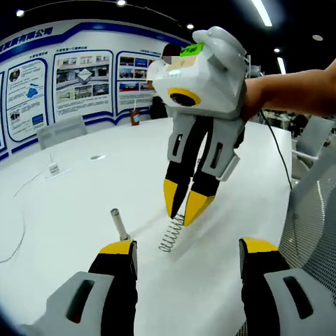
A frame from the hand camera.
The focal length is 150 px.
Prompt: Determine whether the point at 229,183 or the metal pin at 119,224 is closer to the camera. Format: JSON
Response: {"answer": "metal pin at 119,224"}

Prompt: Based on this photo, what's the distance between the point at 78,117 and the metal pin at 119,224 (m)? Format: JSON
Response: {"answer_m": 1.164}

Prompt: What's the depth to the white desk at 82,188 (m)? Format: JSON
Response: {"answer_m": 0.332}

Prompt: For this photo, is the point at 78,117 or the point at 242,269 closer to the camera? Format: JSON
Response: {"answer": "point at 242,269"}

